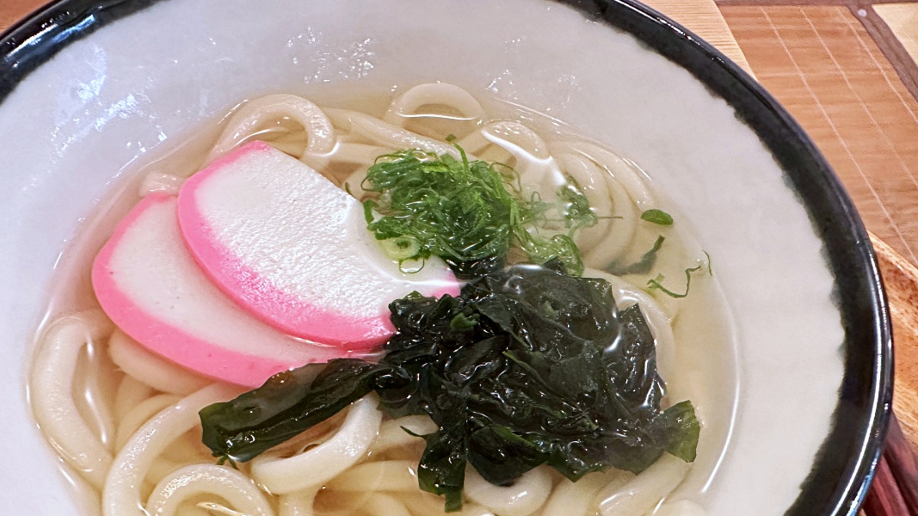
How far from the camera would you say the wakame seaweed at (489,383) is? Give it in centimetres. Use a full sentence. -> Measured from the camera, the wakame seaweed at (489,383) is 20.1 cm away.
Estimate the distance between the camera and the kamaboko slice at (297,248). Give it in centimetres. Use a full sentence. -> In this image, the depth of the kamaboko slice at (297,248) is roughly 21.7 cm.
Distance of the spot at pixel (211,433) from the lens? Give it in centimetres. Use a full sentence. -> The spot at pixel (211,433) is at a depth of 19.7 cm.
